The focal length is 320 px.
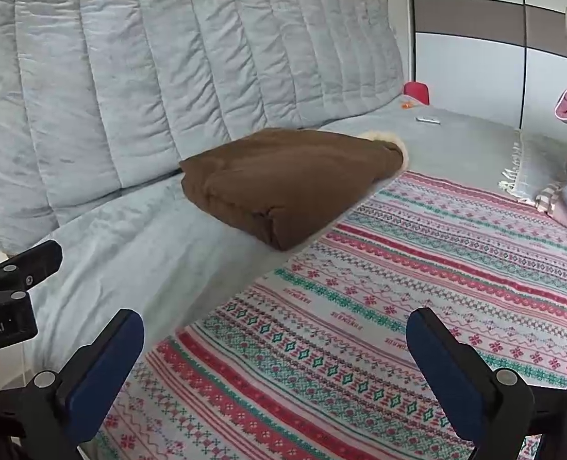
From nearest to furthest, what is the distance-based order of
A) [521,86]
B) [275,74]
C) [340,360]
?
[340,360], [275,74], [521,86]

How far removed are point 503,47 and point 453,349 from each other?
222.1cm

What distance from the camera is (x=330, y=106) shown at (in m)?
1.008

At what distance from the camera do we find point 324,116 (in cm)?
99.1

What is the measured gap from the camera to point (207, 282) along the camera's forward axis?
17.27 inches

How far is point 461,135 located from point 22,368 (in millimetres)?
1310

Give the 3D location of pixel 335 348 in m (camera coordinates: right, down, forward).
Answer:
(0.057, 0.129, 0.326)

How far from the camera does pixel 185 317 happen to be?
37.8 cm

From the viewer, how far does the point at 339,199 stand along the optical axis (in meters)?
0.551

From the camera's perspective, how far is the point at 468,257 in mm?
433

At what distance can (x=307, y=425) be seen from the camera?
0.248m

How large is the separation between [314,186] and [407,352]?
313 millimetres

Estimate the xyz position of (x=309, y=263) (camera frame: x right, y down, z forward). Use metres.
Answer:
(0.037, 0.049, 0.463)

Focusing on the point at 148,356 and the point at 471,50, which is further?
the point at 471,50

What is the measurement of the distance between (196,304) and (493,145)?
3.364 ft

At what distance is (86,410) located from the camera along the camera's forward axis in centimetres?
6.4

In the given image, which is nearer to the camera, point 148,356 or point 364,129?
point 148,356

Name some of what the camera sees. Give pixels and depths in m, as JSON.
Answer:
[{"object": "patterned blanket", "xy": [386, 287], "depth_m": 0.407}]
